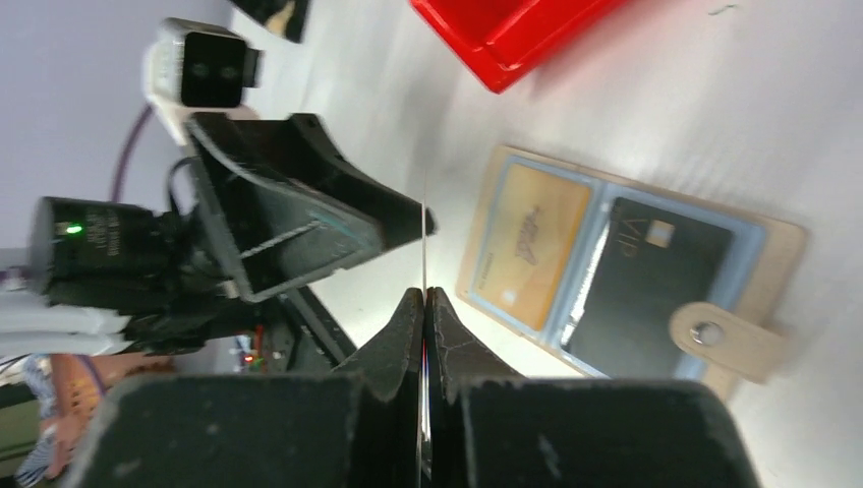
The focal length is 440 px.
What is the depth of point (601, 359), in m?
0.222
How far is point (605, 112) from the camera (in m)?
0.228
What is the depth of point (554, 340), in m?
0.243
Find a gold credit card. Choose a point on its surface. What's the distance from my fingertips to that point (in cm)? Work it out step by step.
Where the fingertips would meet: at (424, 295), depth ≈ 15.0 cm
Gold credit card: at (540, 205), depth ≈ 24.8 cm
Forward = object depth − fingertip depth = 24.8 − 15.0 = 9.8 cm
Right of the fingertips ≈ 6.4 cm
Down from the fingertips ≈ -3.9 cm
Straight-line distance = √(forward² + right² + down²) = √(9.8² + 6.4² + (-3.9)²) = 12.3 cm
